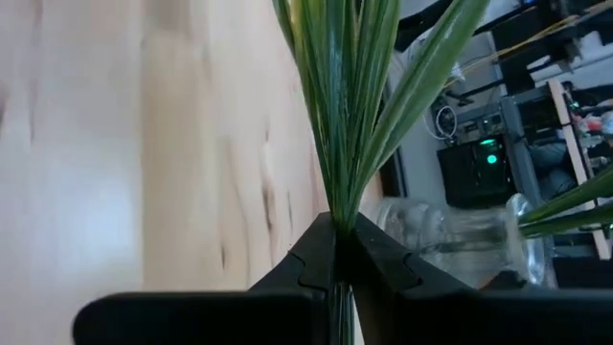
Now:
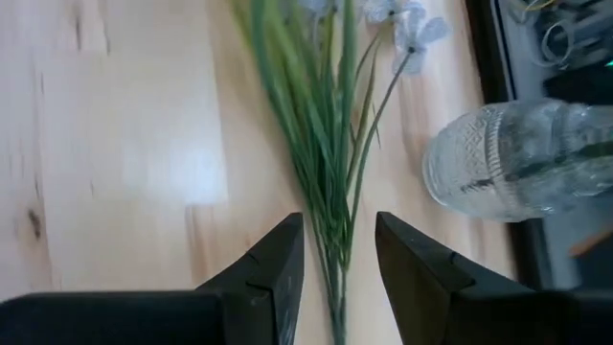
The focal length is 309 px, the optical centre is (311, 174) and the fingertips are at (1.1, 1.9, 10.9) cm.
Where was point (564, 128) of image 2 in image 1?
[429, 225]
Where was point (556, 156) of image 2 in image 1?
[423, 246]
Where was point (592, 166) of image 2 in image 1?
[445, 256]
